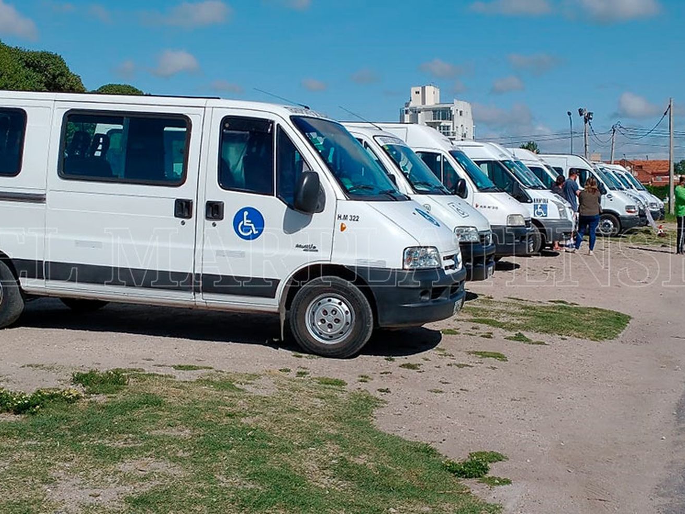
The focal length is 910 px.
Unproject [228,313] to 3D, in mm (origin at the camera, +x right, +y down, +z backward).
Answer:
(-1481, 737, -11746)

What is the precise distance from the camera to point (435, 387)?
8.43 metres

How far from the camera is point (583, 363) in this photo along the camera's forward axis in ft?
32.8

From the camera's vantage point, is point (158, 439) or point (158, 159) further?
point (158, 159)

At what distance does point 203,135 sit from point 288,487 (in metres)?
4.89

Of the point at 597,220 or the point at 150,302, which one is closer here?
the point at 150,302

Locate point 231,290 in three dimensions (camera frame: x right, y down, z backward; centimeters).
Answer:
(-113, 34, -929)

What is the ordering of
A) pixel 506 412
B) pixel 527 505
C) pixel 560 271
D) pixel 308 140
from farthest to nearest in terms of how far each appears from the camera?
pixel 560 271 > pixel 308 140 > pixel 506 412 > pixel 527 505

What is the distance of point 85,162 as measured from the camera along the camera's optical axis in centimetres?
955

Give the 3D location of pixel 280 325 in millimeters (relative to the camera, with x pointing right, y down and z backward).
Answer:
(-672, 748, -9853)

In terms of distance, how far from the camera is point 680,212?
2331 centimetres

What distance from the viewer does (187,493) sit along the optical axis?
198 inches

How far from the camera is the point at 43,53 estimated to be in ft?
104

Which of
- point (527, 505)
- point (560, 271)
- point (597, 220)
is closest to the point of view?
point (527, 505)

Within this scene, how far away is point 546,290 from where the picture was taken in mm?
15710

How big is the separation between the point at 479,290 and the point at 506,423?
771 centimetres

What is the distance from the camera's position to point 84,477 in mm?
5203

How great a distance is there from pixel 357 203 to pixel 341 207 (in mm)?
160

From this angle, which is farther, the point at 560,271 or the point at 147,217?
the point at 560,271

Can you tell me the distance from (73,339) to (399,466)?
16.3 ft

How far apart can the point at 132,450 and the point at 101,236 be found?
422 cm

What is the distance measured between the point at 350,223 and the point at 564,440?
121 inches

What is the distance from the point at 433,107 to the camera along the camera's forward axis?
62.2 meters
